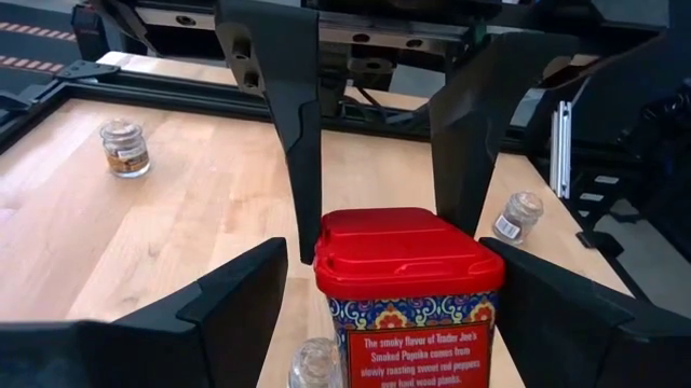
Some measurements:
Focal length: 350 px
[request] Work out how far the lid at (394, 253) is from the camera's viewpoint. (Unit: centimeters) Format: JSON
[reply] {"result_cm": 8.6}
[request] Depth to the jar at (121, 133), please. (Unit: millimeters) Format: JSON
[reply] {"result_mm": 369}
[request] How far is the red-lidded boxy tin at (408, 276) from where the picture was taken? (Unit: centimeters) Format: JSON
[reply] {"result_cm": 7.8}
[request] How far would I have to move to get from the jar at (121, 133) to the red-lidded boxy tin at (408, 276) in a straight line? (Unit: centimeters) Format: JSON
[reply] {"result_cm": 39.6}
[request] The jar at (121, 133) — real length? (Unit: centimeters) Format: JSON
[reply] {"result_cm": 6.4}
